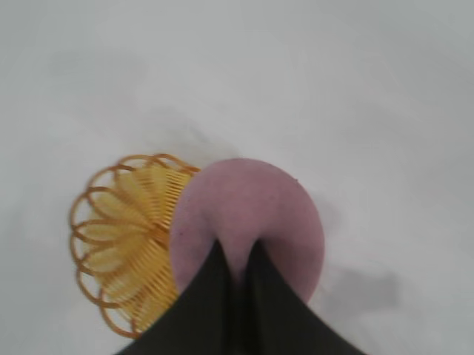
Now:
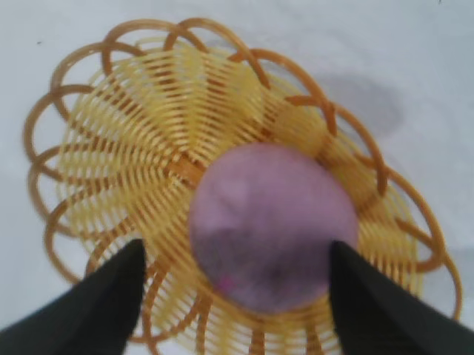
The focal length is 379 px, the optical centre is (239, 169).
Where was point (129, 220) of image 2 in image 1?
[124, 266]
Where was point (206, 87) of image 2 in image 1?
[168, 185]
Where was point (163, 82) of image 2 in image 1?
[145, 184]
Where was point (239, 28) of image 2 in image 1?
[188, 154]
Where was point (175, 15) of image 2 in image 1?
[152, 148]
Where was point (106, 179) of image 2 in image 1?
[112, 241]
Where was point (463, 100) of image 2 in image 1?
[306, 187]
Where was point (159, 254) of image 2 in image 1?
[141, 285]
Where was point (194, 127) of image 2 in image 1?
[162, 208]
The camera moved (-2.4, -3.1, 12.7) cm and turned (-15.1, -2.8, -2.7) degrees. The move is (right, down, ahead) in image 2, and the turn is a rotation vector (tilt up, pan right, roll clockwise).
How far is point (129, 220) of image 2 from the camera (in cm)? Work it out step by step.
In image 1: (124, 266)
Lens distortion: small
Corrected for the turn = (124, 266) rotated by (15.1, 2.8, 2.7) degrees = (145, 159)
Shift in y = 159 - 220 = -61 px
Pixels from centre = 159 - 169 = -10 px
Depth = (focal length · move down - pixels from centre · move ahead) / shift = (379 · (-3.1) - (-10) · 12.7) / (-61) = (-1174.9 - (-127)) / (-61) = -1047.9 / (-61) = 17.2 cm
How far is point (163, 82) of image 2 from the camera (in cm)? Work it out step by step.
In image 1: (145, 184)
Lens distortion: small
Corrected for the turn = (145, 184) rotated by (15.1, 2.8, 2.7) degrees = (164, 79)
Shift in y = 79 - 82 = -3 px, too small to triangulate
Estimated depth ≈ 15.1 cm
